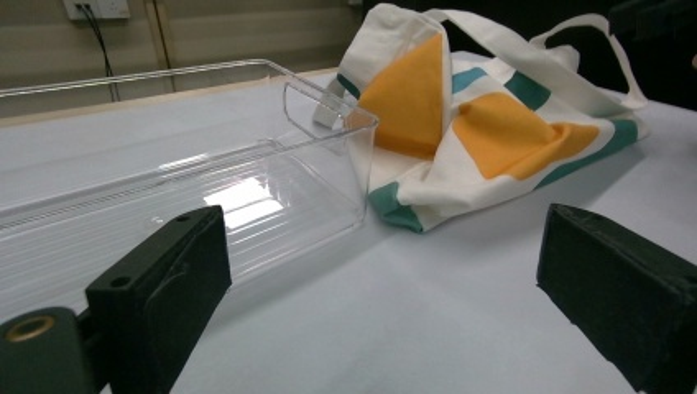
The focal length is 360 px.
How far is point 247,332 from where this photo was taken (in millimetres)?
179

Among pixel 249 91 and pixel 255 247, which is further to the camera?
pixel 249 91

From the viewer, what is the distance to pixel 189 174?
0.517 feet

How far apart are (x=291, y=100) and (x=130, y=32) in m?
1.24

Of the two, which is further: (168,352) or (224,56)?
(224,56)

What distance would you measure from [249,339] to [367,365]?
6.0 cm

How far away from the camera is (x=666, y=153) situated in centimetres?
37.2

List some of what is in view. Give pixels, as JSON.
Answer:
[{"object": "clear bin", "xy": [247, 189]}]

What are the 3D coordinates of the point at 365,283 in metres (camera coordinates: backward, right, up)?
(-0.211, 0.010, -0.051)

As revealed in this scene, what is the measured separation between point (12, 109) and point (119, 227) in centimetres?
14.8

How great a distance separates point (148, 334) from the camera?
62 millimetres

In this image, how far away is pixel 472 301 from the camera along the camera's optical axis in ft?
0.67

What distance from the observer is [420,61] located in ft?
0.93

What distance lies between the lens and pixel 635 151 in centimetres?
37.0

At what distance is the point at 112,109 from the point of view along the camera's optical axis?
0.26 meters

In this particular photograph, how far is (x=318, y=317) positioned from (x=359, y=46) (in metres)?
0.24

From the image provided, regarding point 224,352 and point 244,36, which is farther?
point 244,36

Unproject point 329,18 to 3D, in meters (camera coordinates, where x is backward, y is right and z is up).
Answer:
(-1.681, -0.091, 0.845)
